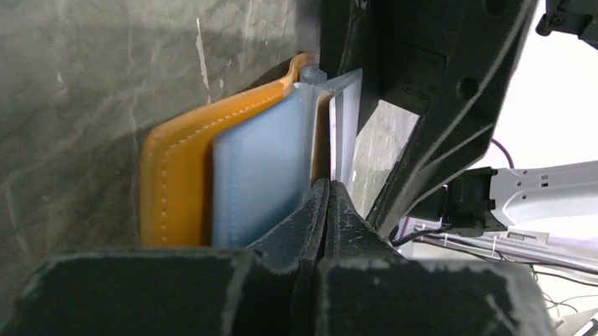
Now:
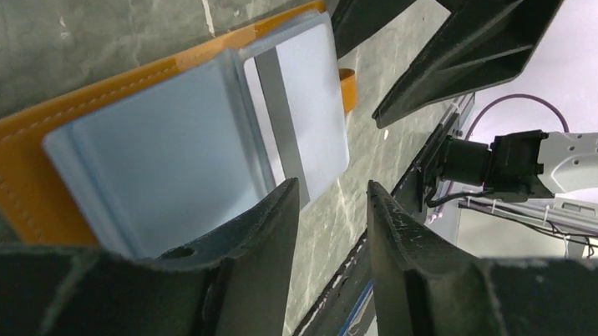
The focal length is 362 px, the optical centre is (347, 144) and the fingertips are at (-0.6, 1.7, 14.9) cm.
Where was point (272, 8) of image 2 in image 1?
[260, 57]
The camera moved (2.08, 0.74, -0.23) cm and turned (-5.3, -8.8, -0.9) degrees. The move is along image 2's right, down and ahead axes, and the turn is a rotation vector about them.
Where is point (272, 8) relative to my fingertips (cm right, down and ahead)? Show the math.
In image 1: (260, 57)
Lens distortion: small
With the camera's turn undone = (260, 57) rotated by (5.3, 8.8, 0.9) degrees = (317, 22)
Shift in x = 317 - 272 = 45 px
Pixels from centre = 317 - 347 = -30 px
Depth = (focal length * move right - pixels from centre * move ahead) / shift = (362 * 2.08 - (-30) * (-0.23)) / 45 = (752.96 - 6.9) / 45 = 746.06 / 45 = 16.6 cm
Right of the camera = (x - centre x) * depth / focal length = (272 - 347) * 16.6 / 362 = -3.4 cm
Down from the camera = (y - centre y) * depth / focal length = (8 - 144) * 16.6 / 362 = -6.2 cm
From the fingertips = (right, down, depth) - fingertips = (-3.4, -6.2, 16.6) - (-0.6, 1.7, 14.9) = (-2.8, -7.9, 1.7) cm
Between the fingers? no
